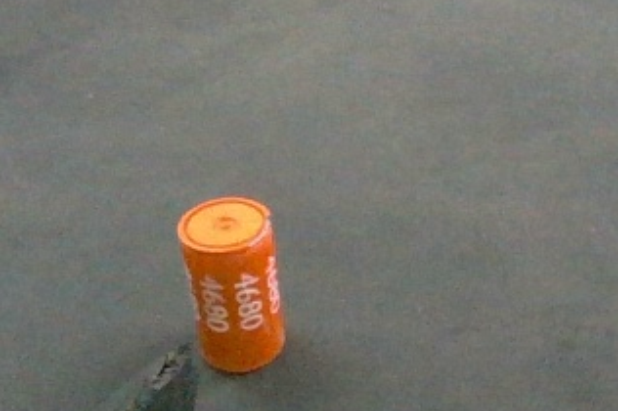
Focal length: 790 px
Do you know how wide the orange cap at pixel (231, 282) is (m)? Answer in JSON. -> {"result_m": 0.041}
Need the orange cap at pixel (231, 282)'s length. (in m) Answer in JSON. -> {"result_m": 0.092}
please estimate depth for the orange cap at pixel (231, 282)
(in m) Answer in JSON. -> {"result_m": 0.378}
